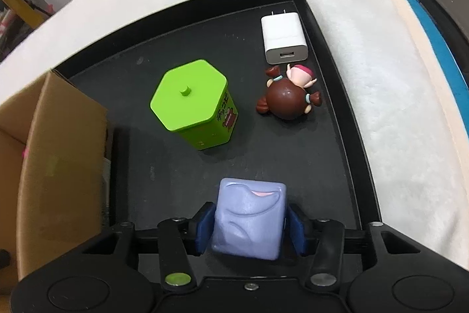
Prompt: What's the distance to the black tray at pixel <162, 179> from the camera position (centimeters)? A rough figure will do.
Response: 19 cm

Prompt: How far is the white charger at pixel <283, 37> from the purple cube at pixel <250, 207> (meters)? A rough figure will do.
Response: 0.15 m

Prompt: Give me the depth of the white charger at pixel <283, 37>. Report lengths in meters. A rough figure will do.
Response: 0.19 m

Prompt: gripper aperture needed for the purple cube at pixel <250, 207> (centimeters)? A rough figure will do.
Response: 3 cm

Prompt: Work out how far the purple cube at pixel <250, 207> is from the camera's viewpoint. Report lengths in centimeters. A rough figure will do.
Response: 12 cm

